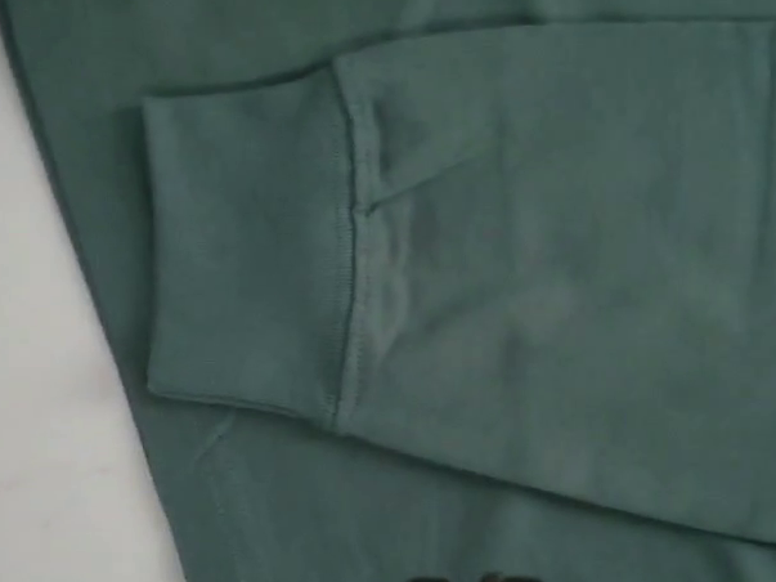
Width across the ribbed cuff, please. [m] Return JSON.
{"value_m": 0.054}
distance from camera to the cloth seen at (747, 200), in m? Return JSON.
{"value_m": 0.310}
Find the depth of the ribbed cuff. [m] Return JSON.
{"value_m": 0.317}
